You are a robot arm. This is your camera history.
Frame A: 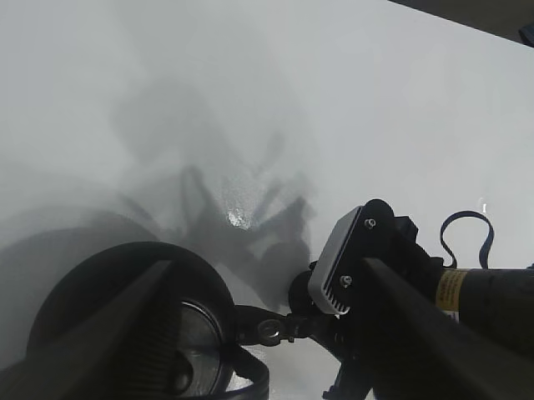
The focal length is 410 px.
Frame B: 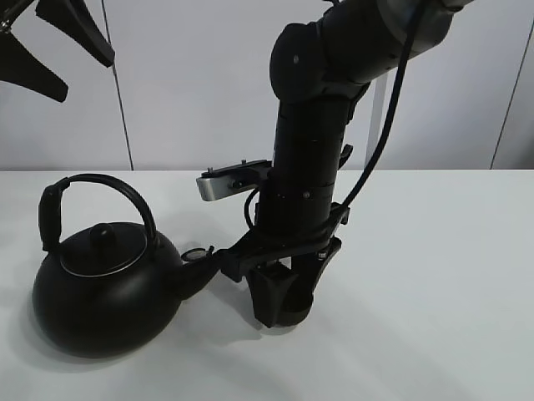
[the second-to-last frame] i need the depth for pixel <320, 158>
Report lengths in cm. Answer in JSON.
{"value_cm": 43.4}

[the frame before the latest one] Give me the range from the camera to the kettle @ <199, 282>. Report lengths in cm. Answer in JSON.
{"value_cm": 27.1}

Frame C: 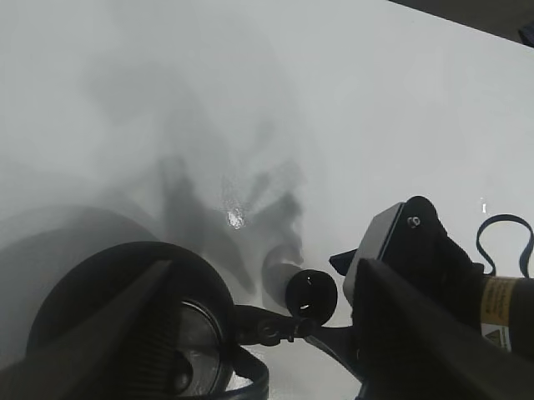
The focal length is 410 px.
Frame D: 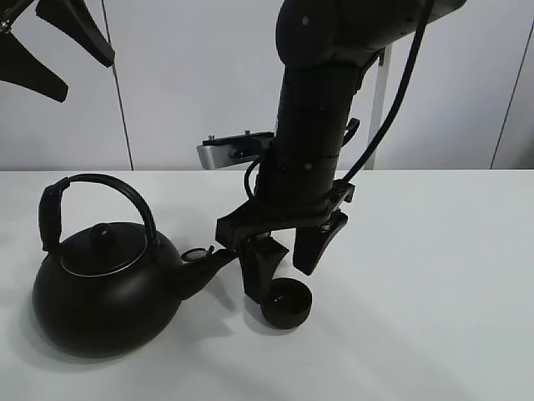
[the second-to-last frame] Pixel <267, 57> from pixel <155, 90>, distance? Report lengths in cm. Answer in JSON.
{"value_cm": 12.2}

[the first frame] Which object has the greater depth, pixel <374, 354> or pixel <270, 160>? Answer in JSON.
{"value": "pixel <270, 160>"}

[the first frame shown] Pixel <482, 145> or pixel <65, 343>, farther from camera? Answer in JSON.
{"value": "pixel <482, 145>"}

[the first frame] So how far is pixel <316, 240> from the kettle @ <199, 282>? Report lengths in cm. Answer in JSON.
{"value_cm": 18.1}

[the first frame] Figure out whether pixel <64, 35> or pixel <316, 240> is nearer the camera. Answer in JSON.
{"value": "pixel <64, 35>"}

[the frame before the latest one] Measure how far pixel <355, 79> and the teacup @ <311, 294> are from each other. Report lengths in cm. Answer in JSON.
{"value_cm": 24.7}

